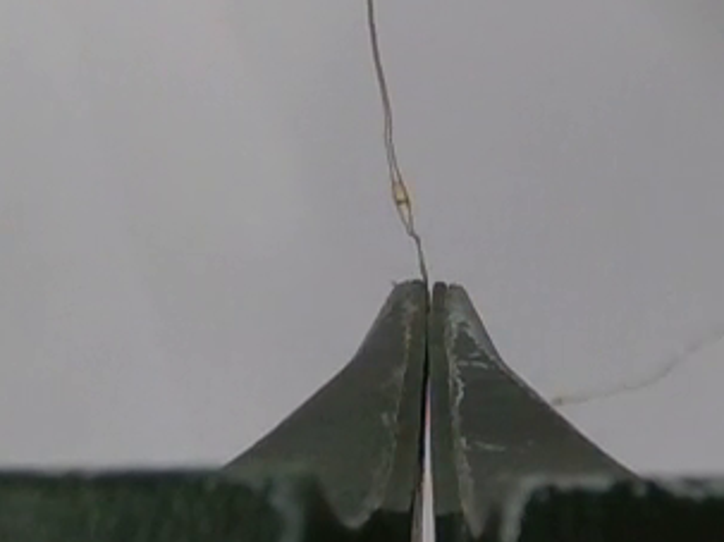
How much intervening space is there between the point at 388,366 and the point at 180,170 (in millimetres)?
686

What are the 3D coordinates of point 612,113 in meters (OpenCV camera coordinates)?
(0.199, -0.125, 0.719)

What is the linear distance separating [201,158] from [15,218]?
0.165 meters

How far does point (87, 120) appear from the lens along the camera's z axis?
771mm

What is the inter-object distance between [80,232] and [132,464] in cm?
20.0

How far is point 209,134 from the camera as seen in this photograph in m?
0.761

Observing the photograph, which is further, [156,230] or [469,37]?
[156,230]

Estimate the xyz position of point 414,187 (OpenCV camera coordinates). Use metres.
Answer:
(0.043, -0.068, 0.749)

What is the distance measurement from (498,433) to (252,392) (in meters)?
0.723

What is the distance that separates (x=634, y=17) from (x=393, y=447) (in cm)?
68.8

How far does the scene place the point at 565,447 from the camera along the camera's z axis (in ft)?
0.269

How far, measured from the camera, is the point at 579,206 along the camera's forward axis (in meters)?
0.736

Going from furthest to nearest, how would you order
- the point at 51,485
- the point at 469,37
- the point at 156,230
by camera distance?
1. the point at 156,230
2. the point at 469,37
3. the point at 51,485

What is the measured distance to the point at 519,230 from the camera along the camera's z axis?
0.745 m

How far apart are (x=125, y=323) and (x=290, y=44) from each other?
0.882 ft

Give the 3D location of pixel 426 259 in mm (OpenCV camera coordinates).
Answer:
(53, -11, 758)

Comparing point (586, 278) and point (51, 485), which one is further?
point (586, 278)

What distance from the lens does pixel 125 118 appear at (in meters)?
0.766

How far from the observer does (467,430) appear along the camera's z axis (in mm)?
87

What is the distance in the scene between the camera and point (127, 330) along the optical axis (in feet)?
2.623

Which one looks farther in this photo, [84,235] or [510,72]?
[84,235]

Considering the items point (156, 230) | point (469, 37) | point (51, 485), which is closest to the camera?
point (51, 485)

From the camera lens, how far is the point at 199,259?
0.781m
